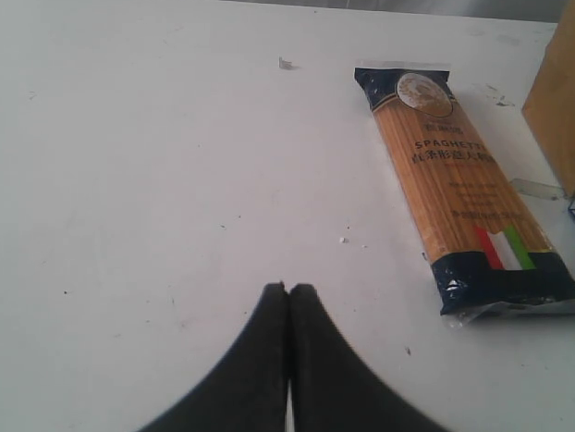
Please give distance of the point at (247,243) from the spaghetti packet @ (461,196).
a: 0.115m
b: 0.169m
b
The point at (247,243) or the point at (389,147): which one is farther away from the camera?
a: the point at (389,147)
b: the point at (247,243)
a
Estimate how far from the lens the spaghetti packet @ (461,196) is.
a: 0.354m
b: 0.618m
a
farther from camera: the point at (270,372) than the point at (75,205)?
a: Yes
b: No
b
How long would a straight line from the point at (389,147) to the point at (270,372) be?
a: 0.370m
b: 0.082m
c: 0.174m
a
Not the pixel distance, the real one: how far is the point at (75,205) from the point at (196,88)?
a: 0.209m
b: 0.126m
a
